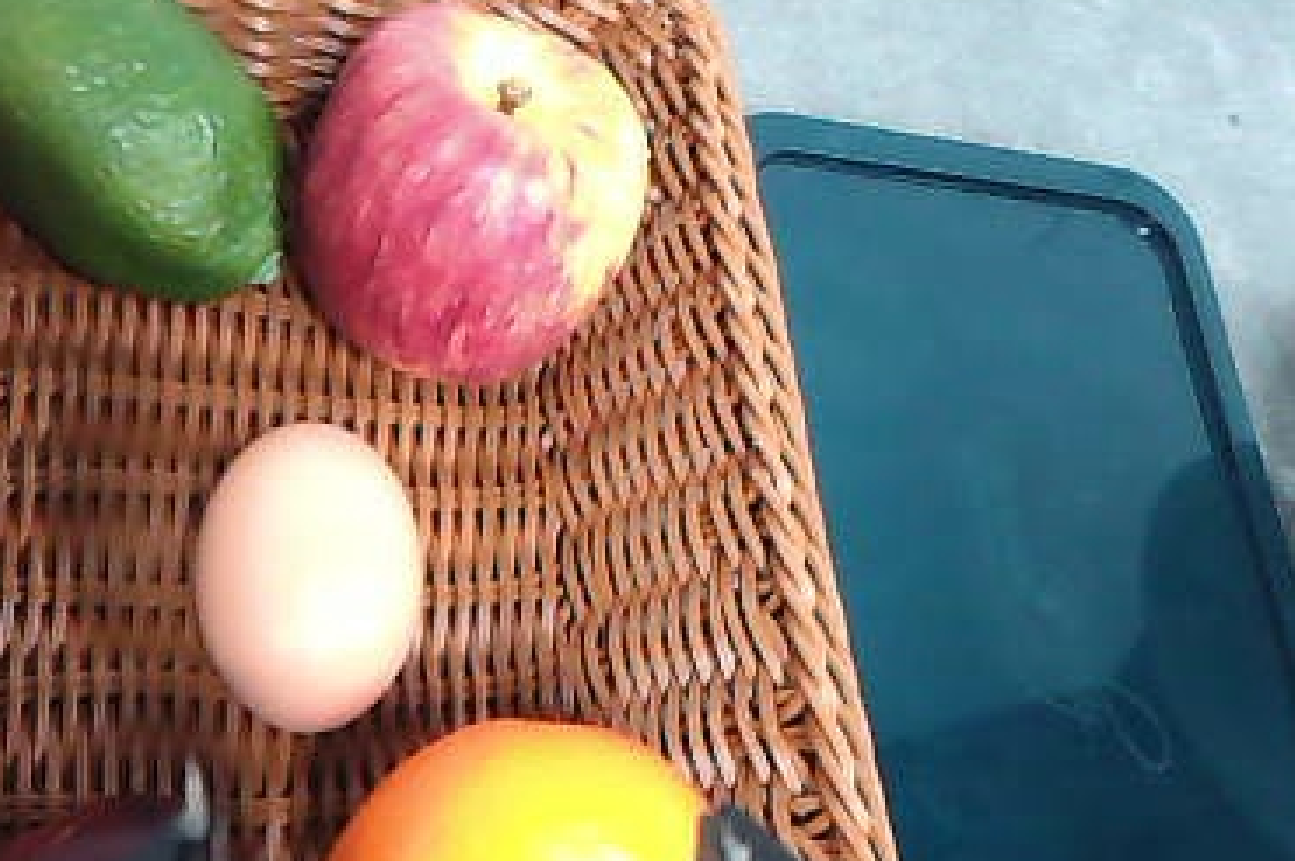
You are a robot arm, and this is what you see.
Is the egg @ (309, 547) too wide relative to a 2 cm gripper opening? Yes.
To place the egg @ (309, 547) at the green avocado @ (92, 103), would a person move it down or up in the picture? Up.
Moving the green avocado @ (92, 103) toward the egg @ (309, 547): is that a move to the left or to the right in this view? Right.
Can you tell me if the apple @ (474, 183) is right or left of the green avocado @ (92, 103) in this shot? Right.
Is the apple @ (474, 183) too wide for the jaws at an opening of 4.4 cm? Yes.
In this photo, would you say the egg @ (309, 547) is down or up from the apple @ (474, 183)? Down.
